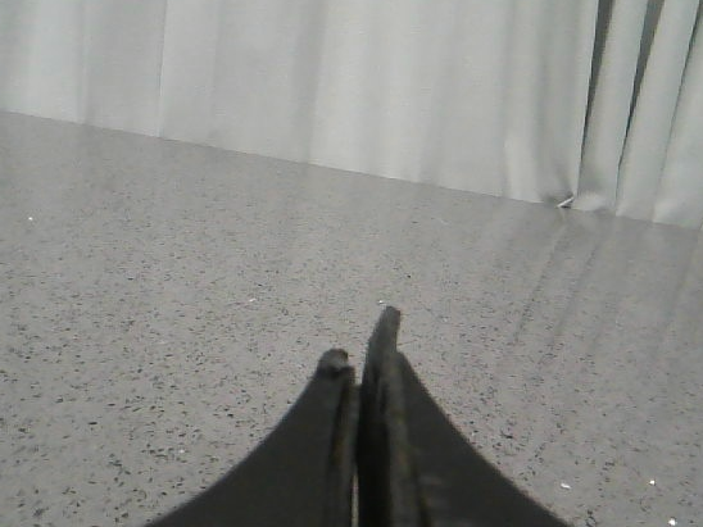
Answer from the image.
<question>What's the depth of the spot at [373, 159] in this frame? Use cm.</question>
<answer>About 78.0 cm.</answer>
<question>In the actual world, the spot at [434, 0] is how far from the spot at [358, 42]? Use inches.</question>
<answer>It comes to 3.8 in.</answer>
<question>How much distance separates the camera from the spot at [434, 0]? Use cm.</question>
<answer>The depth is 70.9 cm.</answer>
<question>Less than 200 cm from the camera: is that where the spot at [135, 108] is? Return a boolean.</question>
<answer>true</answer>
